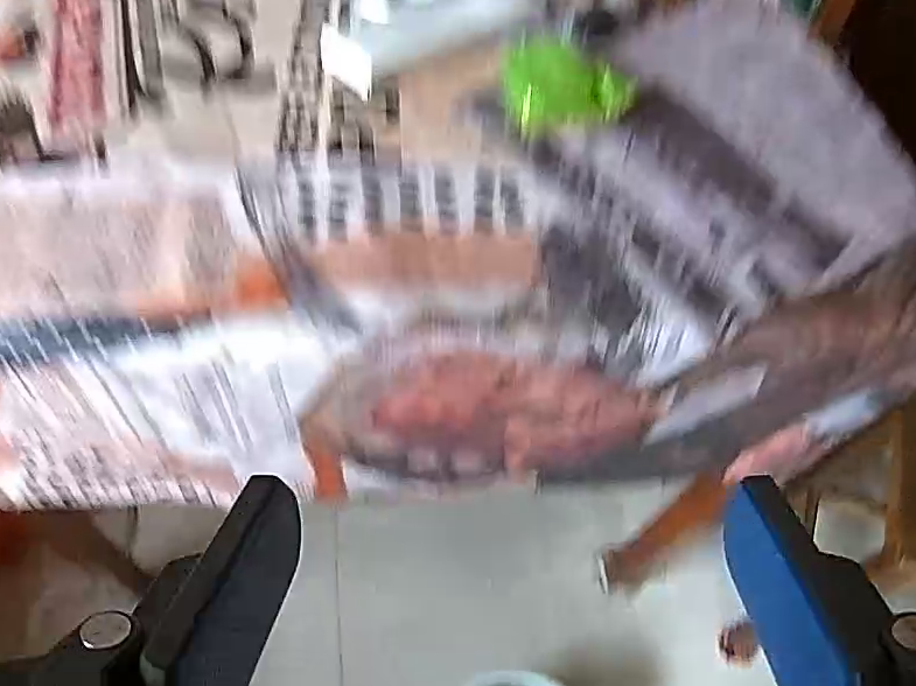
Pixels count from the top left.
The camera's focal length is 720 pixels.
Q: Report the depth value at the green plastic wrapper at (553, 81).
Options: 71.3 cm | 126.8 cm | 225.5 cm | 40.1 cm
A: 40.1 cm
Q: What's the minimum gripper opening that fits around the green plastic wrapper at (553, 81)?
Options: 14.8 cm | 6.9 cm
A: 6.9 cm
